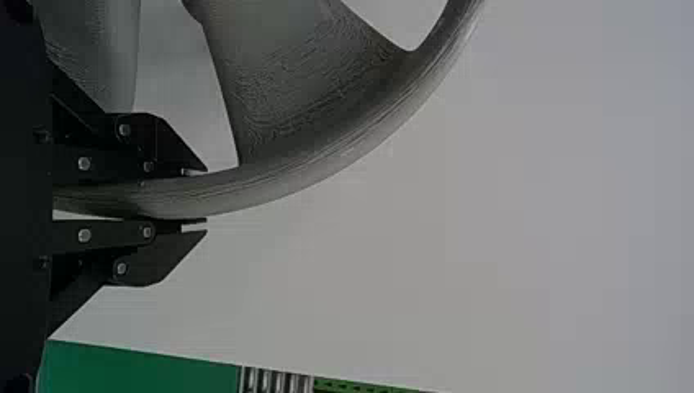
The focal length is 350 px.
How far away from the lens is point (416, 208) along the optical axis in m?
0.30

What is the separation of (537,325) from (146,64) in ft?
1.31

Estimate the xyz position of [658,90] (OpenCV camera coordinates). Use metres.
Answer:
(0.256, -0.090, 0.288)

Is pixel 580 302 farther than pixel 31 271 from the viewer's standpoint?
Yes

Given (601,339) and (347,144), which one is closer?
(347,144)

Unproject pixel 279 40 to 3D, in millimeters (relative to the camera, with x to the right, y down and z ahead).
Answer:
(-29, -67, 147)

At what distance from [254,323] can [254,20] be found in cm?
24.8

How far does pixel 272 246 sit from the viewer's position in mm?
302

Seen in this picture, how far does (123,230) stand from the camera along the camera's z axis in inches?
4.13

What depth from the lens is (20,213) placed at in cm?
7.0

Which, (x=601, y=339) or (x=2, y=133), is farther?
(x=601, y=339)

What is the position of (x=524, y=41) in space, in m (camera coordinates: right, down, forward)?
(0.144, -0.129, 0.286)

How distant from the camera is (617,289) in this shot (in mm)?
301

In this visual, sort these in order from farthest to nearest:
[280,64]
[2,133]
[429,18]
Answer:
[429,18], [280,64], [2,133]

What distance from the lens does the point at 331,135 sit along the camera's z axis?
0.408 ft

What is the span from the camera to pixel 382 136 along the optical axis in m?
0.13

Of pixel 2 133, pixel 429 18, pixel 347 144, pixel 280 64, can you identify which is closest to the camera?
pixel 2 133

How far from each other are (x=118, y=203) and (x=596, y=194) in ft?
1.10

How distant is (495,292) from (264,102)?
0.26 m

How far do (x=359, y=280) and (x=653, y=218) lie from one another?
0.26m

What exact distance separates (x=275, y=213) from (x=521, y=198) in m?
0.21

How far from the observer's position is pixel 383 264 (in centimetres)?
30.2

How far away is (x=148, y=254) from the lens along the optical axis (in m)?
0.12
